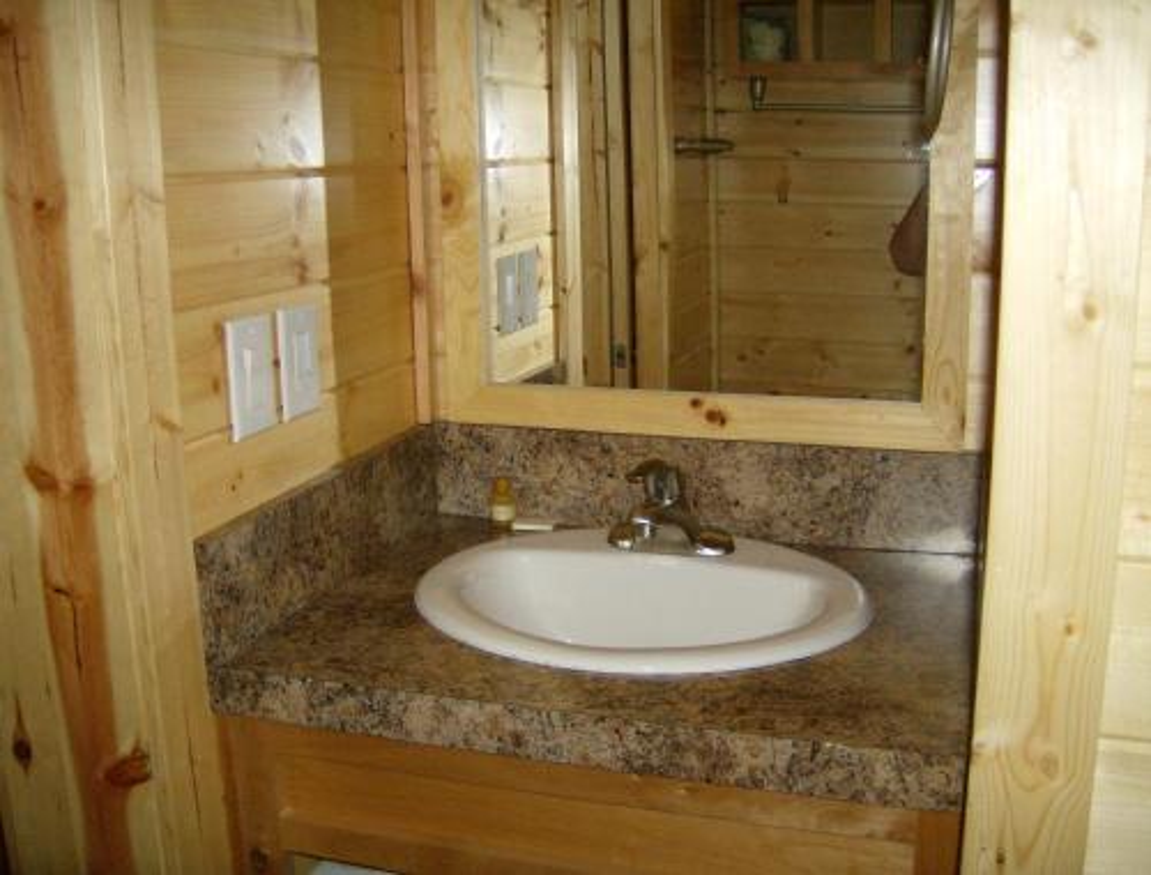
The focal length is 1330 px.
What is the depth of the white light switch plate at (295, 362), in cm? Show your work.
Opposite edges: (297, 304), (302, 415)
Actual size ≈ 11.4 cm
Size in the image = √((302 - 297)² + (415 - 304)²) = 111 px
Distance = focal length × actual size / size in the image = 1330 × 11.4 / 111 = 136.6 cm
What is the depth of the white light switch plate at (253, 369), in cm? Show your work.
Opposite edges: (247, 315), (256, 434)
Actual size ≈ 11.4 cm
Size in the image = √((256 - 247)² + (434 - 315)²) = 119 px
Distance = focal length × actual size / size in the image = 1330 × 11.4 / 119 = 127.4 cm
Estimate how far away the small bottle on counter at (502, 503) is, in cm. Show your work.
Opposite edges: (500, 476), (503, 530)
Actual size ≈ 6.6 cm
Size in the image = √((503 - 500)² + (530 - 476)²) = 54 px
Distance = focal length × actual size / size in the image = 1330 × 6.6 / 54 = 162.6 cm
